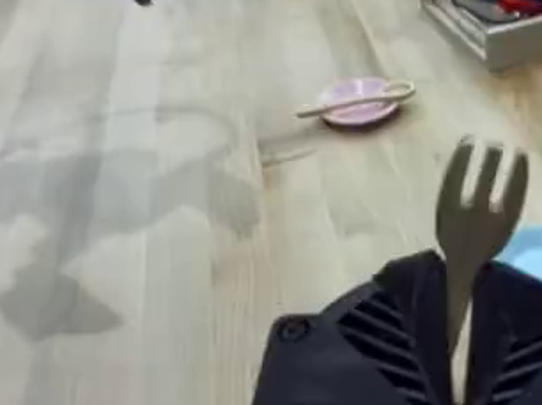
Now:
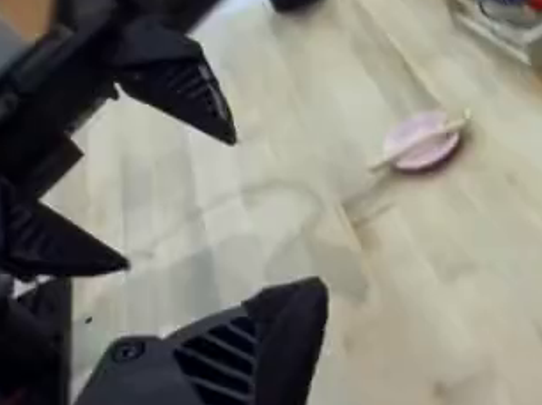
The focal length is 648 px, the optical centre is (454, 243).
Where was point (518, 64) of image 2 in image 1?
[474, 58]
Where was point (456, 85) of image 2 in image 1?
[408, 64]
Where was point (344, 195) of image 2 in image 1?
[263, 134]
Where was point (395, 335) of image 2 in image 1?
[271, 274]
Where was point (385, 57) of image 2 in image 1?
[346, 24]
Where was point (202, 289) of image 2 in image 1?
[79, 189]
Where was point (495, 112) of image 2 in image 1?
[439, 95]
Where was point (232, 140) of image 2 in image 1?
[143, 2]
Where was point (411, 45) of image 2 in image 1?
[376, 20]
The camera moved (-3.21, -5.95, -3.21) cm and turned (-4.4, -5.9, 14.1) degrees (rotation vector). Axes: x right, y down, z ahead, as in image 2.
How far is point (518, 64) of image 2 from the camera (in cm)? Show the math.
In image 1: (474, 58)
Lens distortion: small
Corrected for the turn = (474, 58) rotated by (4.4, 5.9, -14.1) degrees = (488, -5)
Shift in y = -5 - 64 = -69 px
Pixels from centre = -5 - 243 = -248 px
Depth = (focal length * move down - pixels from centre * move ahead) / shift = (648 * (-5.95) - (-248) * (-3.21)) / (-69) = (-3855.6 - 796.08) / (-69) = -4651.68 / (-69) = 67.4 cm
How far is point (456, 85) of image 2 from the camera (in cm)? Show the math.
In image 1: (408, 64)
Lens distortion: small
Corrected for the turn = (408, 64) rotated by (4.4, 5.9, -14.1) degrees = (425, 20)
Shift in y = 20 - 85 = -65 px
Pixels from centre = 20 - 243 = -223 px
Depth = (focal length * move down - pixels from centre * move ahead) / shift = (648 * (-5.95) - (-223) * (-3.21)) / (-65) = (-3855.6 - 715.83) / (-65) = -4571.43 / (-65) = 70.3 cm
